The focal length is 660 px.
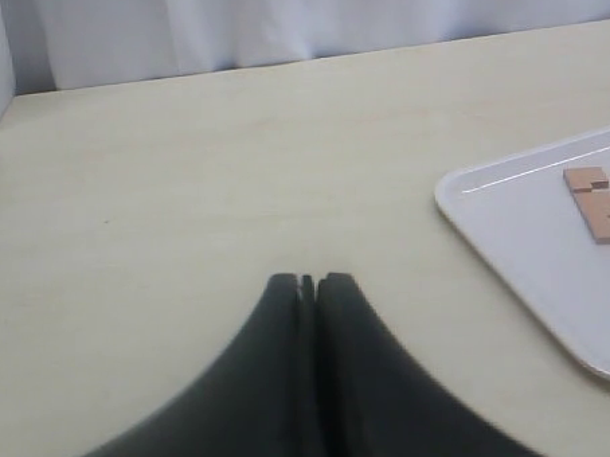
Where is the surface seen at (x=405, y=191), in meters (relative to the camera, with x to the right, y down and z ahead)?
(0.071, -0.026, 0.469)

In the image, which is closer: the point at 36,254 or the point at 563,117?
the point at 36,254

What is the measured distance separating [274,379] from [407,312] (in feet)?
0.99

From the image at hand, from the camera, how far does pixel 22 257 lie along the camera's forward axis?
0.47 metres

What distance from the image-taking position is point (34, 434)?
1.138 feet

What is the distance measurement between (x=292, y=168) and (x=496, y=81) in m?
0.22

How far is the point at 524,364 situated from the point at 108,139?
0.41m

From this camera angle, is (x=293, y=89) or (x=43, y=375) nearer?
(x=43, y=375)

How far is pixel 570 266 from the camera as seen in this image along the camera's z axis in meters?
0.39

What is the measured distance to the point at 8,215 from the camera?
0.51 m

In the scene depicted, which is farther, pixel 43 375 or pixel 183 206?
pixel 183 206

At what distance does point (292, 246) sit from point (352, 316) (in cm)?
33.6

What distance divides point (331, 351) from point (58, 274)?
39.1 centimetres

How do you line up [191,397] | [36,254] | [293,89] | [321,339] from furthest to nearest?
[293,89], [36,254], [321,339], [191,397]

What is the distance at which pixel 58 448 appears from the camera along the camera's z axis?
337 mm

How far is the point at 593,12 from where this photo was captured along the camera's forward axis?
0.68 metres

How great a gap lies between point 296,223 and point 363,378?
0.37 metres

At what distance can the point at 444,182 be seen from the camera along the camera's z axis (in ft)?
1.49

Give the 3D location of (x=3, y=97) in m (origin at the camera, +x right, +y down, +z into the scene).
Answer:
(-0.297, -0.130, 0.656)

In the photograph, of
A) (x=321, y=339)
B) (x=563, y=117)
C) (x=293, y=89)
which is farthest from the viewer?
(x=293, y=89)

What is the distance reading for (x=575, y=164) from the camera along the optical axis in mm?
470

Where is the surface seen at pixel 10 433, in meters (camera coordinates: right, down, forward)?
(-0.148, 0.102, 0.349)

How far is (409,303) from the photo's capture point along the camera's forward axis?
38.0 cm
